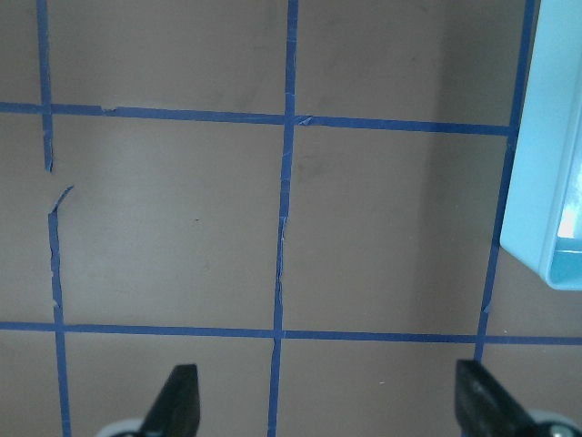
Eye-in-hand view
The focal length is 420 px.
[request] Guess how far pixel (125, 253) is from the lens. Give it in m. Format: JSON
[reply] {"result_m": 0.462}
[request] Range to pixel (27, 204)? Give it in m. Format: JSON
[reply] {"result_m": 0.447}
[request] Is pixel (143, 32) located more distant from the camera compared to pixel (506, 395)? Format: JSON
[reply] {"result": true}
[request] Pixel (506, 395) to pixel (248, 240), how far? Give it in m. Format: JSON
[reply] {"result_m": 0.362}
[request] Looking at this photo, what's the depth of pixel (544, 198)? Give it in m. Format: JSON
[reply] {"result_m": 0.392}
